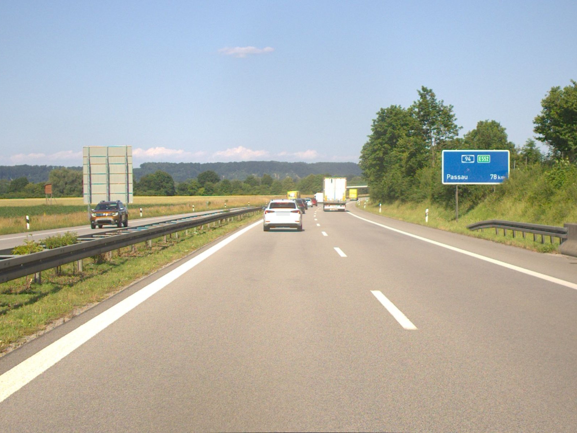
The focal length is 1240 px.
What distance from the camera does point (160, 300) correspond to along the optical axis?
17785mm

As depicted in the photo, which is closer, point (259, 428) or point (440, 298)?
point (259, 428)

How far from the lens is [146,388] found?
31.9 ft

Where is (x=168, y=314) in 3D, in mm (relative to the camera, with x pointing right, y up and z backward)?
(-1534, -1247, -15806)

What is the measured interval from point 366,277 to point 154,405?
14.4m

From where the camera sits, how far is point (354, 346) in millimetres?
12498

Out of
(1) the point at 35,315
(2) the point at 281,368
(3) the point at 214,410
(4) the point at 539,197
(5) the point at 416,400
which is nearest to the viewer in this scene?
(3) the point at 214,410

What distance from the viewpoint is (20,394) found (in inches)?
371

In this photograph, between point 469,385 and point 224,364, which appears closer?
point 469,385

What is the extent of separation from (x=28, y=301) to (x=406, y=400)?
9.09m

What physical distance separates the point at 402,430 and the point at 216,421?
1271 mm

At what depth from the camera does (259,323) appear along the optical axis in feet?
48.6

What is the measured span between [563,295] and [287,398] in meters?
10.8

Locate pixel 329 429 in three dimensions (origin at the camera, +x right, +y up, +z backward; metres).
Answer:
(0.27, -1.37, -8.01)

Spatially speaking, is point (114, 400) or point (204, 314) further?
point (204, 314)

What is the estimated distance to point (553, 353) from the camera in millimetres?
12131

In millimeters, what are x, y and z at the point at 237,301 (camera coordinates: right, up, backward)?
(-742, -1222, -17926)

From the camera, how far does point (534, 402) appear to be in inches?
361

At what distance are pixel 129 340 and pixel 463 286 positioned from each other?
9359 millimetres

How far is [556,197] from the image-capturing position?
57.1m

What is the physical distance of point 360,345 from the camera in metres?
12.7

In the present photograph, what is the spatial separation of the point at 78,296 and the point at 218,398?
348 inches

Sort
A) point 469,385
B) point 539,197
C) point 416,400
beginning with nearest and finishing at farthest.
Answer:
1. point 416,400
2. point 469,385
3. point 539,197
